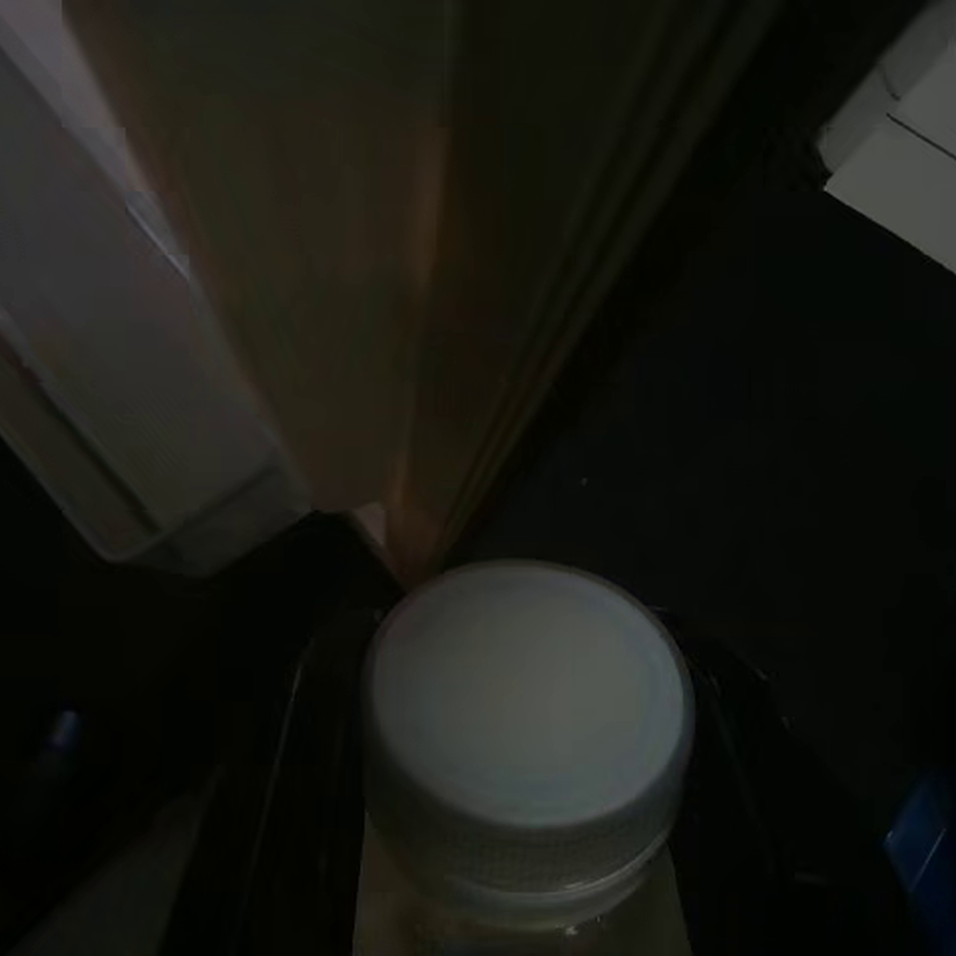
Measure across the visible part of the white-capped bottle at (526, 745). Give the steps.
Actual size ≈ 3.1 cm
Endpoints: (367, 745), (692, 745)
Size in the image = 692 − 367 = 325 px
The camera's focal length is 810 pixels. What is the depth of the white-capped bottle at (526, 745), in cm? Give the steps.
Distance from the camera = focal length × actual size ÷ size in the image = 810 × 3.1 ÷ 325 = 7.7 cm
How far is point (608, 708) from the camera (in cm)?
7.8
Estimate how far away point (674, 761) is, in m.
0.075
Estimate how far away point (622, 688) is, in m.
0.079
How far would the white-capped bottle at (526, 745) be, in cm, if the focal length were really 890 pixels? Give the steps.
Distance from the camera = focal length × actual size ÷ size in the image = 890 × 3.1 ÷ 325 = 8.5 cm
